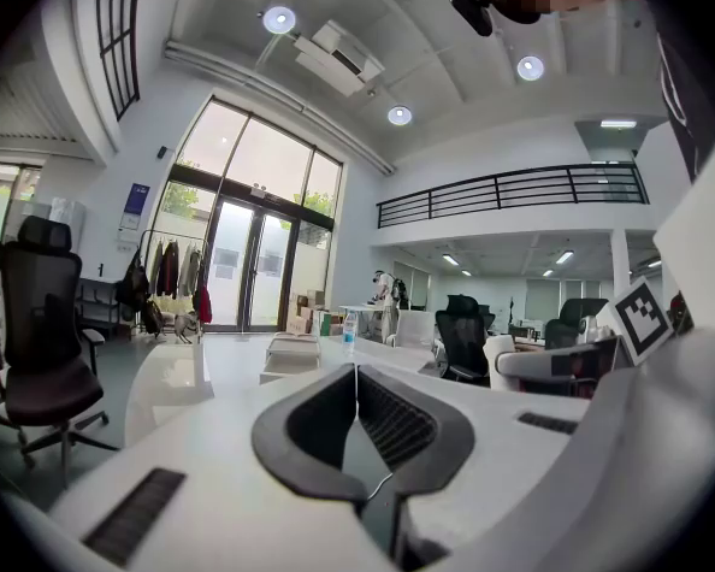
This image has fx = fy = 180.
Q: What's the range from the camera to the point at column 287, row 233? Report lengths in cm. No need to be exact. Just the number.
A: 355
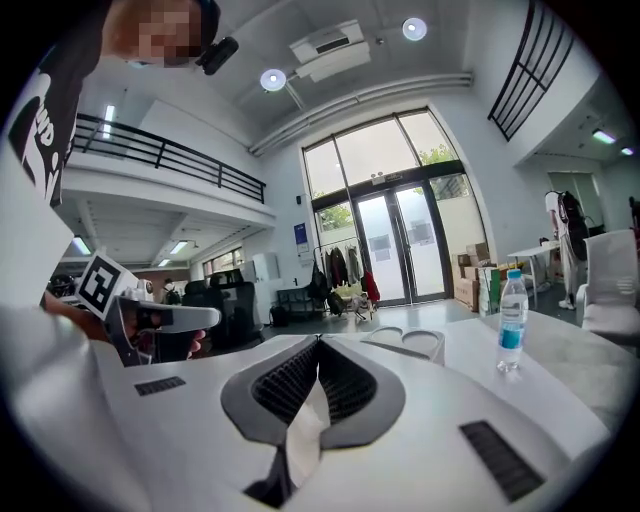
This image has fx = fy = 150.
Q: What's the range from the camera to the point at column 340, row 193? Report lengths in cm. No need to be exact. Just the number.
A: 321
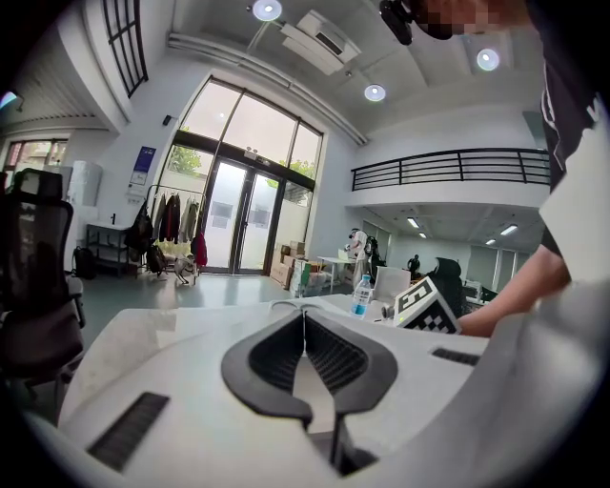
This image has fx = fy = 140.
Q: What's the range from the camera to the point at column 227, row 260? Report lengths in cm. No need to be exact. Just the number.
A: 284
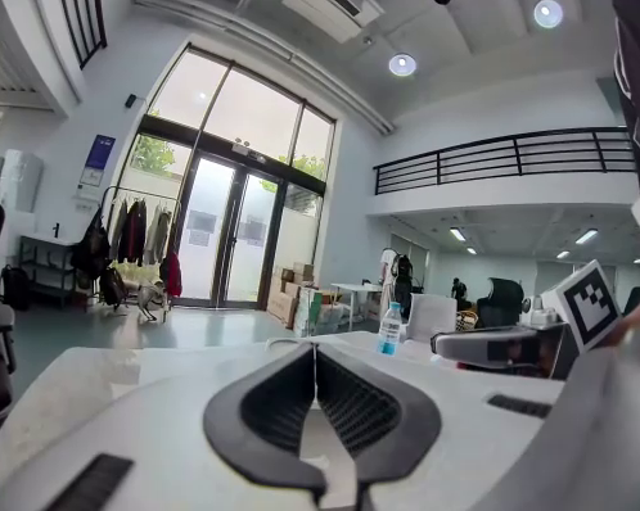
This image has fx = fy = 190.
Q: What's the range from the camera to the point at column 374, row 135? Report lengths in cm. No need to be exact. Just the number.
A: 473
